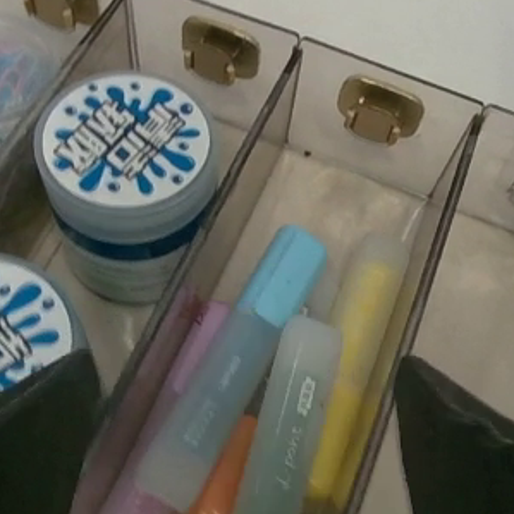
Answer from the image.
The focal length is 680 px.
Prompt: Give me the width of the blue-capped marker at column 177, row 463, please. (Unit: cm) Roughly is fine. Reply in plain English.
Response: The blue-capped marker at column 177, row 463 is roughly 2 cm across.

Prompt: I'd like the real length of the blue-capped marker at column 177, row 463, please. (Unit: cm) Roughly is fine. Reply in plain English.
Response: The span of the blue-capped marker at column 177, row 463 along its longest direction is 11 cm.

Prompt: what depth is the blue-capped marker at column 177, row 463 at
(Unit: cm) Roughly is fine. Reply in plain English.
Response: Along the camera's viewing axis, the blue-capped marker at column 177, row 463 is 23 cm out.

